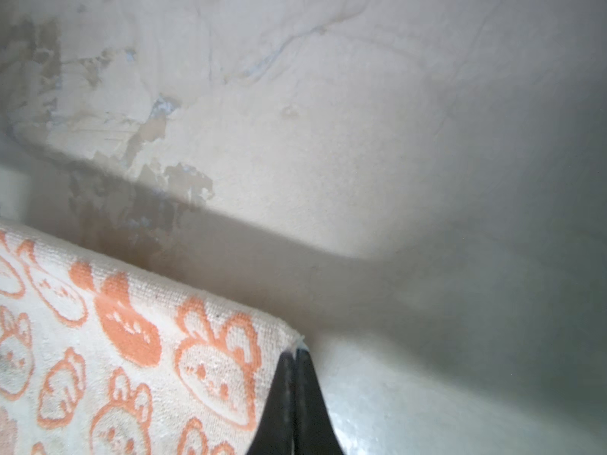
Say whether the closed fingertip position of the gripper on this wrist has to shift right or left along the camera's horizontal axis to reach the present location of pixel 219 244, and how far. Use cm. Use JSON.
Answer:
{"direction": "left", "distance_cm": 4.2}

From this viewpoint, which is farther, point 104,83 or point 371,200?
point 104,83

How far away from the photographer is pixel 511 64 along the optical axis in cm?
10.2

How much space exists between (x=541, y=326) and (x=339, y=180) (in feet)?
0.303

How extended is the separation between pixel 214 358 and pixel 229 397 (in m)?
0.019

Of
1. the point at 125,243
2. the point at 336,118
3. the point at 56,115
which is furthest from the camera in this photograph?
the point at 56,115

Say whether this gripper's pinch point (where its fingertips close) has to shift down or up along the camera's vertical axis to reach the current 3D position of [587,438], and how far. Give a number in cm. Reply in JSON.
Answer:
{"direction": "down", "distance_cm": 1.9}

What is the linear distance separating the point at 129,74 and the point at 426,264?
0.685 feet

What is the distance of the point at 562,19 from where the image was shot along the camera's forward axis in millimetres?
97

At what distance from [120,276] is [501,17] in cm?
20.4

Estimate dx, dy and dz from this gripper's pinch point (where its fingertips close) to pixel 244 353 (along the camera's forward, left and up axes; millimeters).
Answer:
(14, 21, -1)

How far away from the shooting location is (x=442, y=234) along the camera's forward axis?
0.354ft

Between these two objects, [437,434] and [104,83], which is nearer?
[437,434]

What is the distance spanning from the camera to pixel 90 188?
17.6 cm

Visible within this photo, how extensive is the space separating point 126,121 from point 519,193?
0.715ft

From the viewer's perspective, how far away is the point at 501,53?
0.337 ft

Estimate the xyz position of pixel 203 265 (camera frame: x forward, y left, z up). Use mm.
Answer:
(145, 58, -20)

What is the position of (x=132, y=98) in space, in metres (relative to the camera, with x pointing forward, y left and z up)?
(0.165, 0.114, 0.081)

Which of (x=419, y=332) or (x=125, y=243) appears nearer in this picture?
(x=419, y=332)

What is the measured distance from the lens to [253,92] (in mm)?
137

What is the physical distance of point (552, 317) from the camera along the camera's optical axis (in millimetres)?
97

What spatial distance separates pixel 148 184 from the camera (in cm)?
15.9

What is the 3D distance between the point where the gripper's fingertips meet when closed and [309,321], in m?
0.032

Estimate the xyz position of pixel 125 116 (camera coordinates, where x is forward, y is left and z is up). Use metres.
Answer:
(0.167, 0.119, 0.070)

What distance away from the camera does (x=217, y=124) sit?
14.3cm

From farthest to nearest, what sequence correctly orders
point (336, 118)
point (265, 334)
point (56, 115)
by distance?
point (56, 115) → point (336, 118) → point (265, 334)

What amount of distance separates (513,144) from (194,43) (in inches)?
6.71
